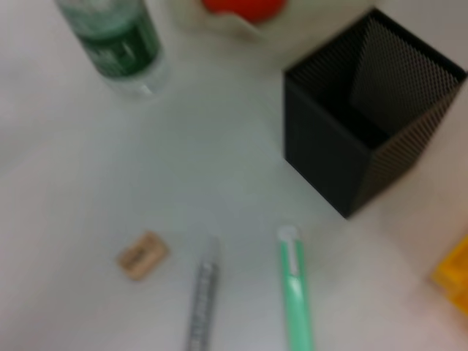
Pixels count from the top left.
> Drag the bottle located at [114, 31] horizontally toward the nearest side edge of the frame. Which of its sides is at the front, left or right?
left
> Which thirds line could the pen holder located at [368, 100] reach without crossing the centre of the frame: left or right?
right
